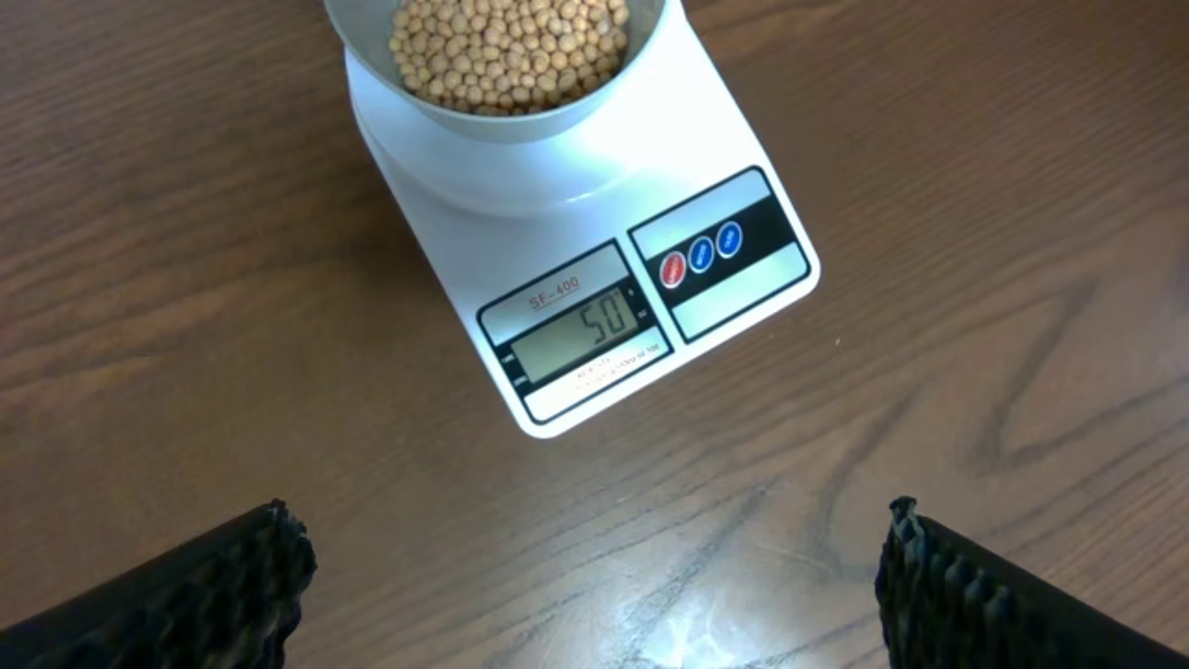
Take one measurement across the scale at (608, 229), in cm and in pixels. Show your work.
Real size ≈ 15.0 cm
Opposite edges: (415, 232), (715, 72)
Size in pixels = sqrt((715 - 415)^2 + (232 - 72)^2) = 340 px
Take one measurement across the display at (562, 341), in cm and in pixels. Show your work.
Real size ≈ 5.1 cm
Opposite edges: (521, 362), (629, 308)
Size in pixels = sqrt((629 - 521)^2 + (362 - 308)^2) = 121 px
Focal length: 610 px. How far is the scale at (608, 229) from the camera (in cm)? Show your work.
Distance from the camera = focal length * real size / size in pixels = 610 * 15.0 / 340 = 26.9 cm
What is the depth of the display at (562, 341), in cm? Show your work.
Distance from the camera = focal length * real size / size in pixels = 610 * 5.1 / 121 = 25.7 cm
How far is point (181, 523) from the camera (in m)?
0.251
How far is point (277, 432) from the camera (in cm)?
25.8
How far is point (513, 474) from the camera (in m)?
0.264
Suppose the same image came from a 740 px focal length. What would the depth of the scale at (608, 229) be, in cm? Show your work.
Distance from the camera = focal length * real size / size in pixels = 740 * 15.0 / 340 = 32.6 cm
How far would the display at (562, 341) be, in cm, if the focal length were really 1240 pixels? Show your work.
Distance from the camera = focal length * real size / size in pixels = 1240 * 5.1 / 121 = 52.3 cm
